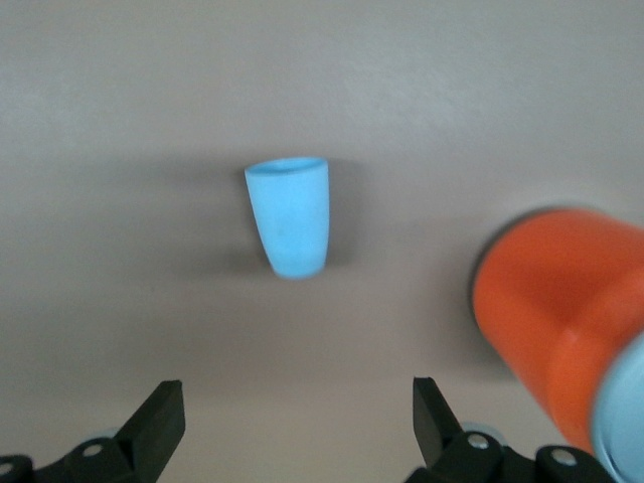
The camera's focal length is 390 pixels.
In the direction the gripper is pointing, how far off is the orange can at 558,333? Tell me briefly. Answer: Around 4.4in forward.
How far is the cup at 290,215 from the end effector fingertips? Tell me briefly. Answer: About 8.0in from the cup at 290,215.
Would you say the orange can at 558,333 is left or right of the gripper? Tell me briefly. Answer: right
